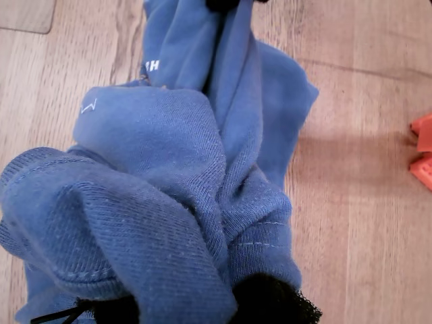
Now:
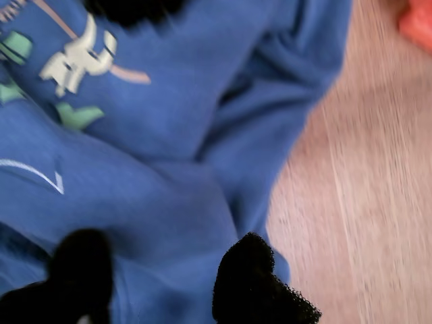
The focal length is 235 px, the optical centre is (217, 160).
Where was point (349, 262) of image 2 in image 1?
[340, 313]
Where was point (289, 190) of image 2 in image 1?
[316, 250]
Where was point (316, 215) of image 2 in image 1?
[329, 274]
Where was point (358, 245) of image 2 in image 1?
[350, 303]
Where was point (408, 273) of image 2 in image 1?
out of view
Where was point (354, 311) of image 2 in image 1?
out of view
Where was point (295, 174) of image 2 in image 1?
[324, 241]
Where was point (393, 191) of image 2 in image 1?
[385, 273]
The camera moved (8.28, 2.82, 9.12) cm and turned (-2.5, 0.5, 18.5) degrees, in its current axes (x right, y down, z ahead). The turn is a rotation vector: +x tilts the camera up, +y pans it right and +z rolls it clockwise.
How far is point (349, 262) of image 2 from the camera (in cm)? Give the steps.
Match in image 1: (340, 313)
Lens distortion: small
Without the rotation = (340, 313) rotated by (2.5, -0.5, -18.5) degrees = (374, 253)
Parallax in x = 374 - 349 = 25 px
Pixels from centre = 374 - 217 = 157 px
Depth = (focal length · move right - pixels from centre · move ahead) / parallax = (235 · 8.28 - 157 · 9.12) / 25 = (1945.8 - 1431.84) / 25 = 513.96 / 25 = 20.6 cm
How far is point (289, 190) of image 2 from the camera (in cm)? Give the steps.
Match in image 1: (316, 250)
Lens distortion: small
Without the rotation = (316, 250) rotated by (2.5, -0.5, -18.5) degrees = (334, 203)
Parallax in x = 334 - 289 = 45 px
Pixels from centre = 334 - 217 = 117 px
Depth = (focal length · move right - pixels from centre · move ahead) / parallax = (235 · 8.28 - 117 · 9.12) / 45 = (1945.8 - 1067.04) / 45 = 878.76 / 45 = 19.5 cm
